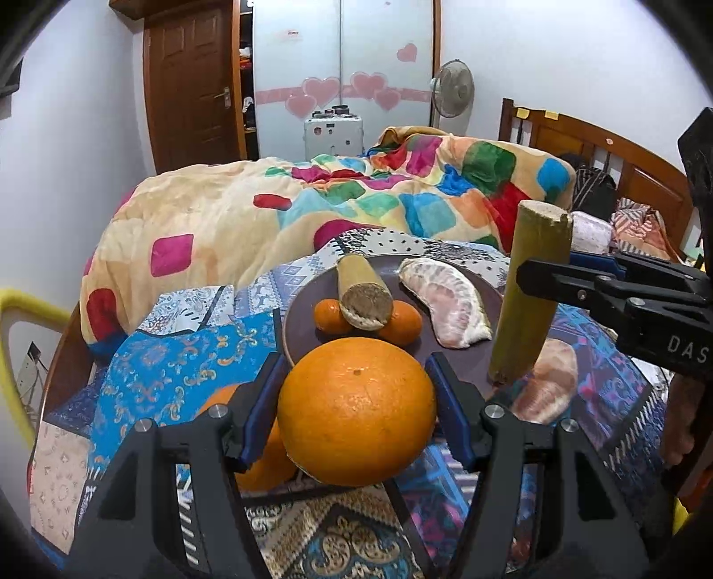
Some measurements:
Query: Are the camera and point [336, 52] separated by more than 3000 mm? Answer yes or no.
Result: no
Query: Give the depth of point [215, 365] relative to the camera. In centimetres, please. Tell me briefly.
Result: Relative to the camera, point [215, 365] sits at a depth of 20.0 cm.
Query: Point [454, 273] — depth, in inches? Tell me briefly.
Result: The z-distance from the camera to point [454, 273] is 9.6 in.
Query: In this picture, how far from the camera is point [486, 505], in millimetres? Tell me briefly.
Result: From the viewpoint of this photo, point [486, 505] is 40 mm away.
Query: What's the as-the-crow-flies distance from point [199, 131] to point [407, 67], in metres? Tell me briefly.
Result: From point [199, 131] to point [407, 67] it is 1.814 m.
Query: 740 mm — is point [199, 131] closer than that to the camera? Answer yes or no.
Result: no
